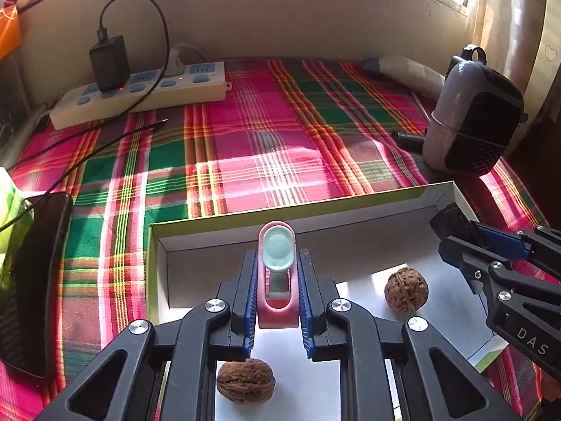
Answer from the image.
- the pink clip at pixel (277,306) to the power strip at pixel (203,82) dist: 26.1 centimetres
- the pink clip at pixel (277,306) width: 1.7 centimetres
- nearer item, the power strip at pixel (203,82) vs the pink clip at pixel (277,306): The pink clip
